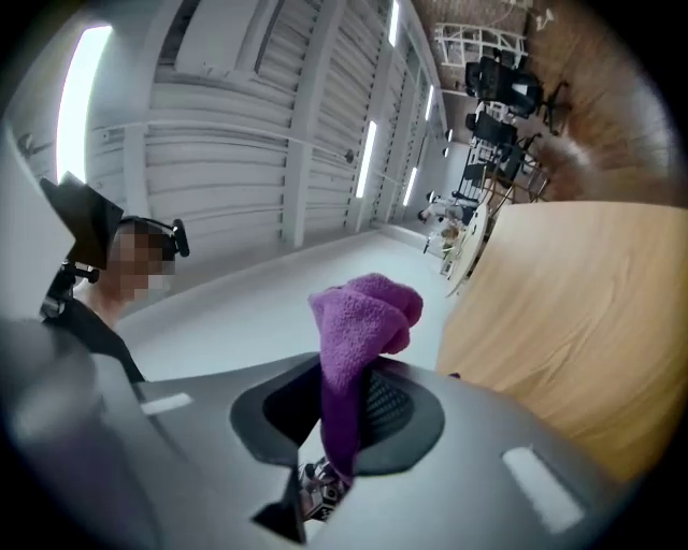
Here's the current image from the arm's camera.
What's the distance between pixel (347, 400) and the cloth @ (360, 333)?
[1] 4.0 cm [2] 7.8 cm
[1]
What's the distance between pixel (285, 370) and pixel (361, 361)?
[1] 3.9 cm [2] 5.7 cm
[1]
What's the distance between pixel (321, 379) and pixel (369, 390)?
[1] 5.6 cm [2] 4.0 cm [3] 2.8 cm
[3]
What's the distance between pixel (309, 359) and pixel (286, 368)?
1.6 cm
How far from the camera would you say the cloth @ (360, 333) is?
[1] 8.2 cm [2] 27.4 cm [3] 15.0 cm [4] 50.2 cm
[1]
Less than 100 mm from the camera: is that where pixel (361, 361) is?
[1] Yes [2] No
[1]
